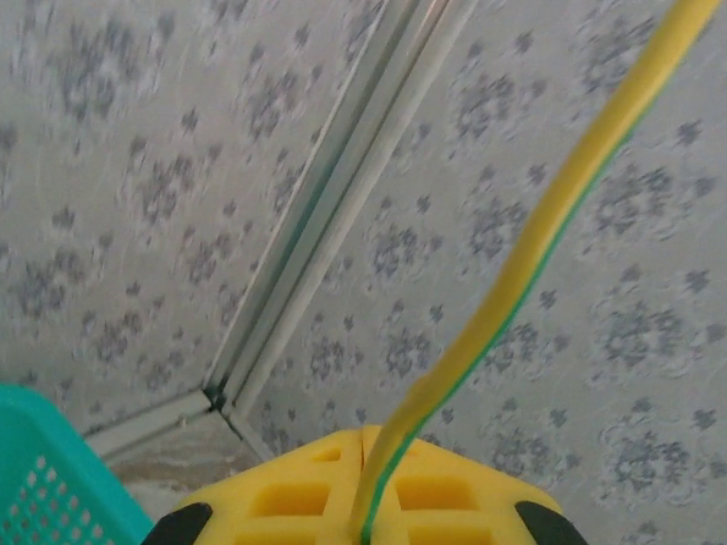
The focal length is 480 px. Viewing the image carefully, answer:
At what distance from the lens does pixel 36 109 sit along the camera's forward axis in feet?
0.679

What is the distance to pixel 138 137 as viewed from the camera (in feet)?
0.834

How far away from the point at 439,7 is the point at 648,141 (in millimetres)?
161

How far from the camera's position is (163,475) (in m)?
0.384

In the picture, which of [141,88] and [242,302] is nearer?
[141,88]

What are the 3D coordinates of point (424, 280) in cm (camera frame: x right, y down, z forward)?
(4.9, 0.6, 38.3)

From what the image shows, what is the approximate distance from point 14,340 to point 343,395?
0.865 feet

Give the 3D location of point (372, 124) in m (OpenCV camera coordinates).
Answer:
(0.006, -0.111, 0.357)

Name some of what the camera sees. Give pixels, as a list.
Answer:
- yellow-green cable (551, 235)

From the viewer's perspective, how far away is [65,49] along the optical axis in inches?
7.90

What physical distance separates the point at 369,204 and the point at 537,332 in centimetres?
16.5

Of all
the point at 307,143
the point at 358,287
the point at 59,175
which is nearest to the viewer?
the point at 59,175

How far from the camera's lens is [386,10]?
0.328 meters

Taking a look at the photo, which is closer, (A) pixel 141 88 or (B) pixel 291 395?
(A) pixel 141 88

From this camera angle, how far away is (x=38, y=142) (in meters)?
0.217

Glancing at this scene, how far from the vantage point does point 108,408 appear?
0.398 metres

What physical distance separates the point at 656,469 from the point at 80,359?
0.400 metres

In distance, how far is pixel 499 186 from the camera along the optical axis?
0.339 meters
